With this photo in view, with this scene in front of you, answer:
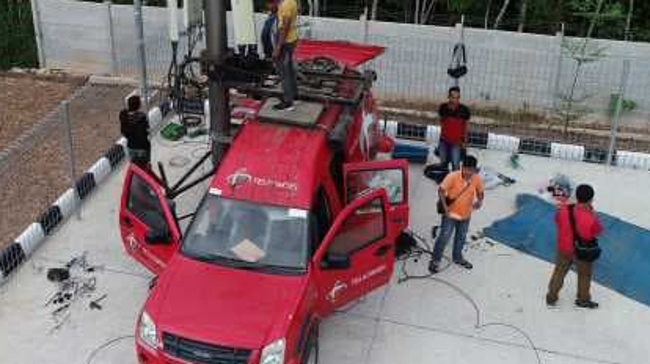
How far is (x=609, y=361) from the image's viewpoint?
8.09 metres

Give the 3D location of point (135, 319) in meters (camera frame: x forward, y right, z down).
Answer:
(8.31, -2.07, 1.49)

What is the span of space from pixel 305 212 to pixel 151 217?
5.90ft

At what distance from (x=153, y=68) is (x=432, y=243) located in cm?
894

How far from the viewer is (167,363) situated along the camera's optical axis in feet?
21.9

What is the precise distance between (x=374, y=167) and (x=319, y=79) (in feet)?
6.39

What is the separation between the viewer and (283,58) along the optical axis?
8.79 meters

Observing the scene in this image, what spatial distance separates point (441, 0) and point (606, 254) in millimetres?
10995

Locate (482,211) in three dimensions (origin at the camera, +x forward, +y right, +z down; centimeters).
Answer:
(1063, 212, 38)

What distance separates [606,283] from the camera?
9.22 metres

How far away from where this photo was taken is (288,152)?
7.87 m

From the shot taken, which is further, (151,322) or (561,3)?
(561,3)

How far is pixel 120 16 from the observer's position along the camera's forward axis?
16347mm

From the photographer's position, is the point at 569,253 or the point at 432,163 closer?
the point at 569,253

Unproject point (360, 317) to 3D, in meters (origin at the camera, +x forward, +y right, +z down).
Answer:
(8.50, 0.37, 1.47)

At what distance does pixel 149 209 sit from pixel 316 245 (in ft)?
6.36

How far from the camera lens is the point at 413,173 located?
11.6 meters

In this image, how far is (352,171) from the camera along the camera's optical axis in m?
8.49

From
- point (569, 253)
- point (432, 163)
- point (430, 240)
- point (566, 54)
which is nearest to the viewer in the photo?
point (569, 253)

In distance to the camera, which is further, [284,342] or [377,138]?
[377,138]

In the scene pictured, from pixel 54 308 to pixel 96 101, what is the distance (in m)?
8.56

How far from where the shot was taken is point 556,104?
50.4 ft

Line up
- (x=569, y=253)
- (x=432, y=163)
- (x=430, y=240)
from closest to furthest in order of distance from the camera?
(x=569, y=253) → (x=430, y=240) → (x=432, y=163)
